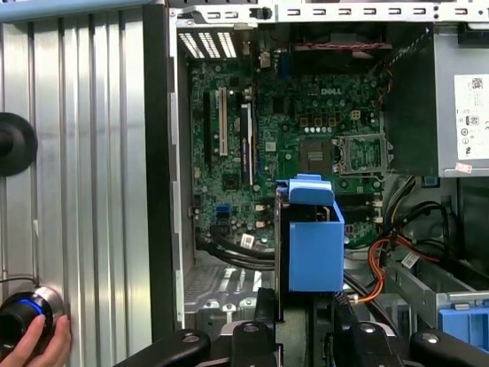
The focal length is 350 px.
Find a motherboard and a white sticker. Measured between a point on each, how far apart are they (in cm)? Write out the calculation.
Motherboard: at (267, 127), depth ≈ 45.3 cm
White sticker: at (477, 91), depth ≈ 32.0 cm
Difference across the image ≈ 20.0 cm
Depth difference = 45.3 - 32.0 = 13.3 cm
Straight-line distance = sqrt(difference across the image^2 + depth difference^2) = sqrt(20.0^2 + 13.3^2) = 24.0 cm
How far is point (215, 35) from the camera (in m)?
0.362
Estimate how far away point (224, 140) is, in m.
0.439
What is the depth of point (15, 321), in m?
0.411
